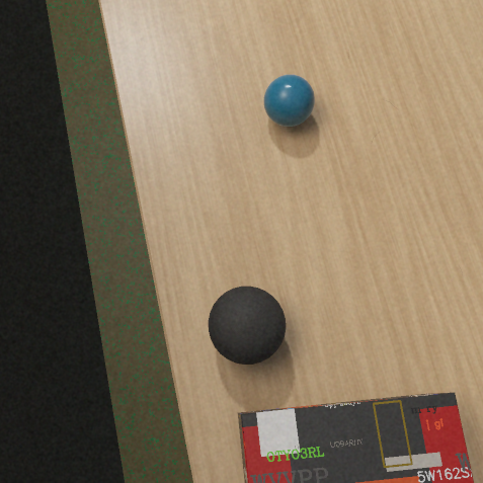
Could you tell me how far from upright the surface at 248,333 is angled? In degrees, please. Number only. 70
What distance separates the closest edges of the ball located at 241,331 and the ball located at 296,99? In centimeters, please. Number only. 14
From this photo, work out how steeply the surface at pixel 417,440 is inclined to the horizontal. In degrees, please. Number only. 0
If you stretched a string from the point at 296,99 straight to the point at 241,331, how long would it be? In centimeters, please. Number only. 19
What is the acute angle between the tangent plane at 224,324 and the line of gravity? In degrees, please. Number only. 51
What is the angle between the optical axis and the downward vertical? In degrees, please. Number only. 17
